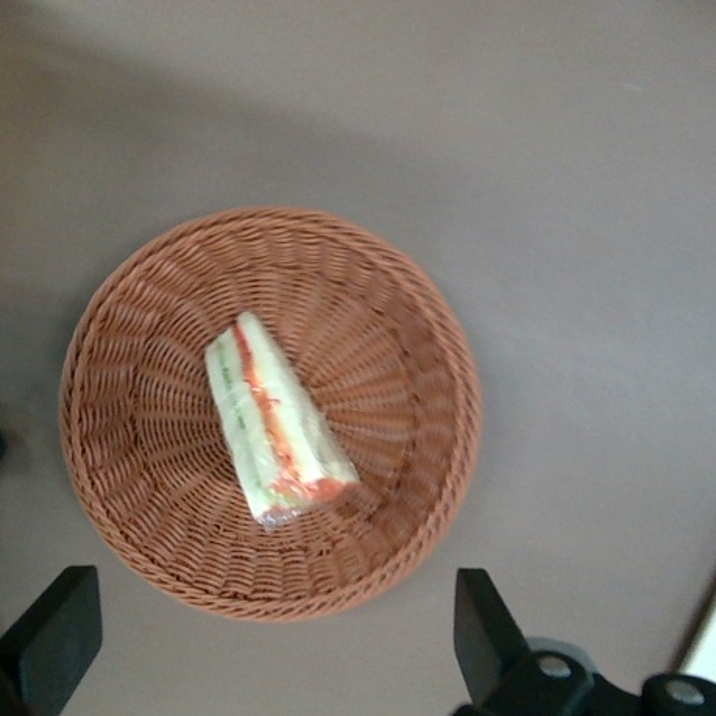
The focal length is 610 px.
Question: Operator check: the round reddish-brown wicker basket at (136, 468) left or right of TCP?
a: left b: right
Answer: a

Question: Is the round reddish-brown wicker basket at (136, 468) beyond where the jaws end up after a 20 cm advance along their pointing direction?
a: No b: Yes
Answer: b

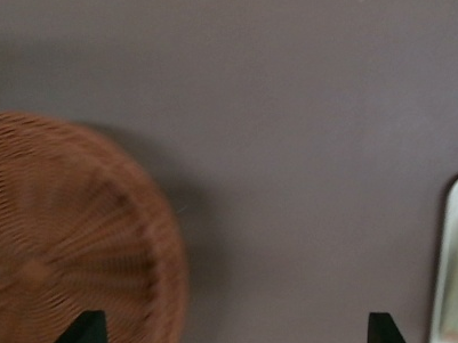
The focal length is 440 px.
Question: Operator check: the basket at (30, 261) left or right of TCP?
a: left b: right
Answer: a

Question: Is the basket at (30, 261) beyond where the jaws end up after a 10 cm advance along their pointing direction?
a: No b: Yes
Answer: b

